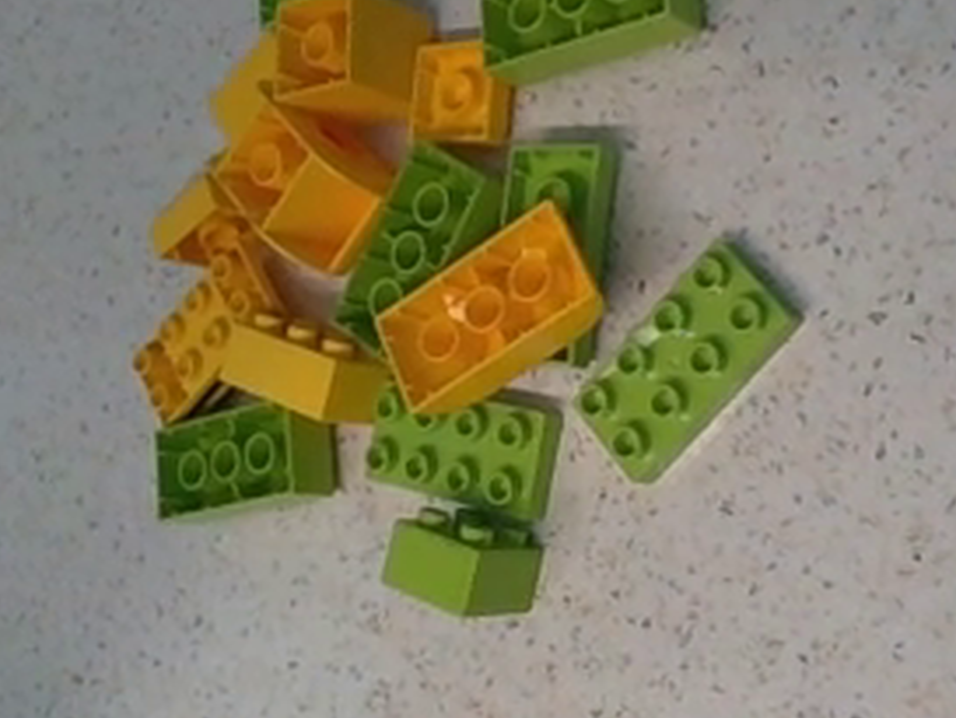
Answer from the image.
Which side edge, left or right, would the studded green brick at pixel <257, 453> leave the frame through if it took the longest horizontal path out? right
Is the studded green brick at pixel <257, 453>'s pixel x-coordinate greater than half the image width? no
